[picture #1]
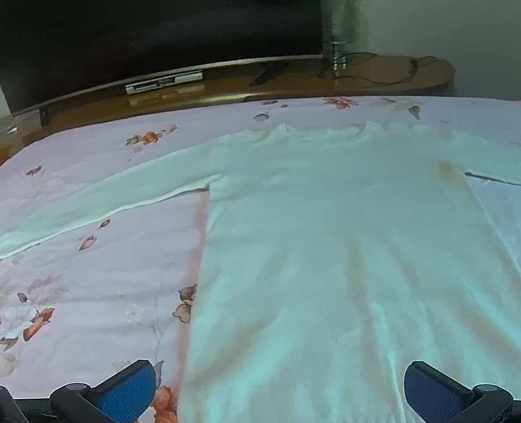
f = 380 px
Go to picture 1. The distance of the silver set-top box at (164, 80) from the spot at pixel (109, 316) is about 103.3 centimetres.
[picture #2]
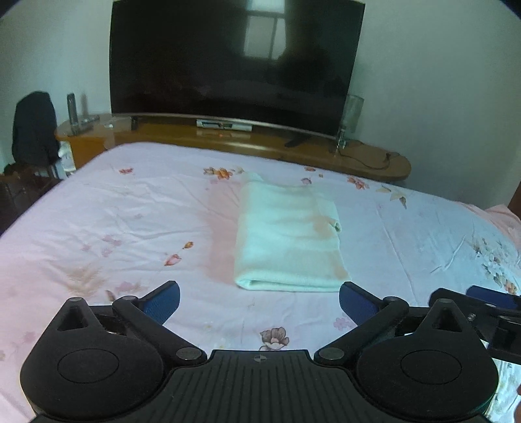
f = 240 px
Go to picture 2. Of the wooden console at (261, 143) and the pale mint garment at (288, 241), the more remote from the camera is the wooden console.
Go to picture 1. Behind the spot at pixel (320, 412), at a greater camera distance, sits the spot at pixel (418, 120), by 41.1 centimetres.
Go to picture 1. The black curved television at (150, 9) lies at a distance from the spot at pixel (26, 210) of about 81.3 centimetres.
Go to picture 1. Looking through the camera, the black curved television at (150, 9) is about 106.4 centimetres away.
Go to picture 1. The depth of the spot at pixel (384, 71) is 118.8 centimetres.
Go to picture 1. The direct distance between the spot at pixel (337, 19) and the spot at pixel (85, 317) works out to 122.4 centimetres.
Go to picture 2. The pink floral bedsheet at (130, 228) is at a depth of 40.2 centimetres.
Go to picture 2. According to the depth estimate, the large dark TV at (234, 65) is 90.0 centimetres from the camera.
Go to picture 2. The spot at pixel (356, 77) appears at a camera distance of 106.4 centimetres.
